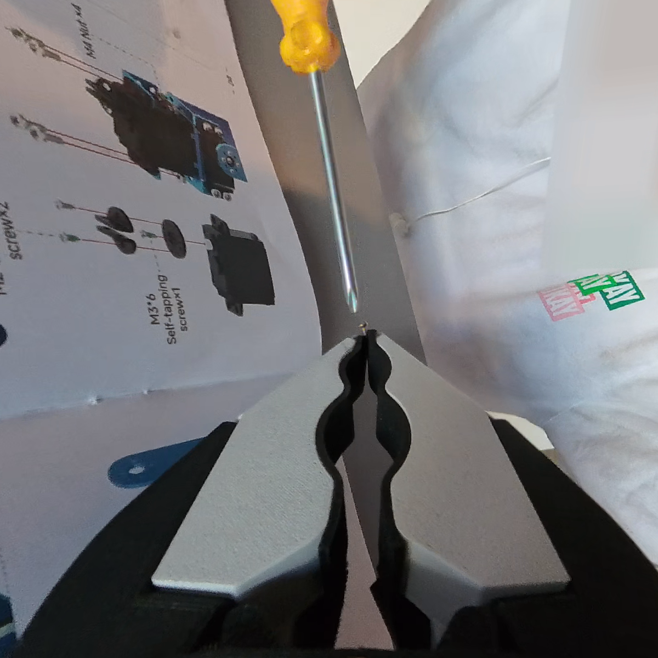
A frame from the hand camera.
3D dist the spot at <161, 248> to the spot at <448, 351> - 0.254 m
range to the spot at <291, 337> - 0.149 m
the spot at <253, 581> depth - 0.062 m
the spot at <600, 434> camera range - 0.269 m
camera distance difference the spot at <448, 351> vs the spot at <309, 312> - 0.173 m
